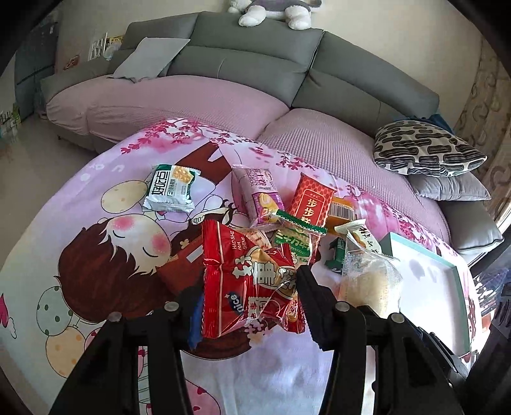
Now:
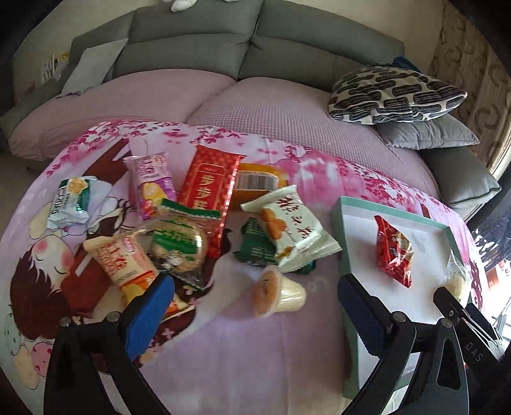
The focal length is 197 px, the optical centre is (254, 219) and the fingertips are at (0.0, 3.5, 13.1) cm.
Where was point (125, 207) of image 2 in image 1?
[231, 208]
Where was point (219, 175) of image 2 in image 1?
[320, 201]
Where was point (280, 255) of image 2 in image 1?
[362, 265]
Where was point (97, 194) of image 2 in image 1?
[200, 189]
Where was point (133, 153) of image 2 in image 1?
[227, 159]
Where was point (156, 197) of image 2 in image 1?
[271, 206]
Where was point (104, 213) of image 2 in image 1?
[209, 208]
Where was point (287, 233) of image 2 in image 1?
[366, 252]
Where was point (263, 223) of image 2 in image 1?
[351, 242]
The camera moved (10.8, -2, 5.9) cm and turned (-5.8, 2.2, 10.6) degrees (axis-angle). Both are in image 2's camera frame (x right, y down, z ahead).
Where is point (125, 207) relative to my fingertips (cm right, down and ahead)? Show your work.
Match in image 1: (231, 208)
Lens distortion: too large to triangulate
Depth by eye ≈ 19.7 cm
Right of the camera ≈ -15.3 cm
Down from the camera ≈ -1.4 cm
Offset = (right, down, depth) − fingertips = (-15.3, -1.4, 19.7) − (0.0, 3.5, 13.1) = (-15.3, -4.9, 6.6) cm
Between the fingers? no
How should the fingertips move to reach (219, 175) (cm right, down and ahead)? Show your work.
Match in image 1: (320, 201)
Lens distortion: small
With the camera's turn undone = (320, 201) rotated by (5.8, -2.2, -10.6) degrees = (307, 170)
Shift in x = 307 − 219 = 88 px
Pixels from centre = 307 − 254 = 53 px
Depth = (focal length × move right − pixels from centre × move ahead) / shift = (197 × 10.8 − 53 × 5.9) / 88 = (2127.6 − 312.7) / 88 = 1814.9 / 88 = 20.6 cm
Right of the camera ≈ -3.8 cm
Down from the camera ≈ -4.9 cm
Offset = (right, down, depth) − fingertips = (-3.8, -4.9, 20.6) − (0.0, 3.5, 13.1) = (-3.8, -8.4, 7.5) cm
Between the fingers? no
